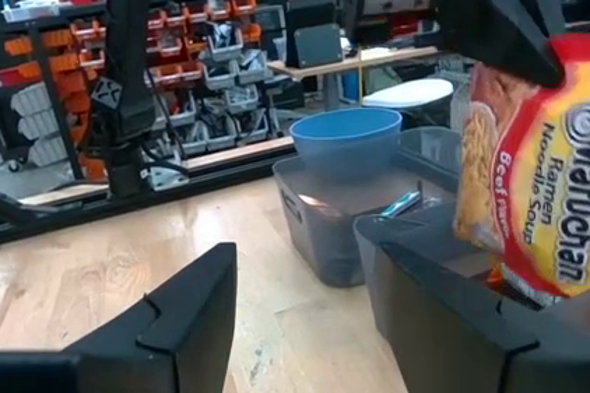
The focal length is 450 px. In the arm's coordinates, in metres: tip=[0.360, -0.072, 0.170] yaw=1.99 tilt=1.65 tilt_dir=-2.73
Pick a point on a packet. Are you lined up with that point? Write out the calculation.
Packet: at (552, 143)
Spot straight below the gripper: below the image
Gap right in the image ≈ 0.141 m
Gap up in the image ≈ 0.132 m
Image right, in the arm's axes = (cos(yaw), sin(yaw)) = (cos(1.99), sin(1.99)) = (-0.407, 0.913)
Image up, in the arm's axes = (-sin(yaw), cos(yaw)) = (-0.913, -0.407)
Move = gap right × image right + gap up × image up = 0.141 × (-0.407, 0.913) + 0.132 × (-0.913, -0.407) = (-0.178, 0.075) m
Goal = tip + move = (0.360, -0.072) + (-0.178, 0.075) = (0.182, 0.003) m
Length of the move = √((-0.178)² + 0.075²) = 0.193 m
Lined up (within 0.02 m)? 0.193 ≥ 0.02, so no
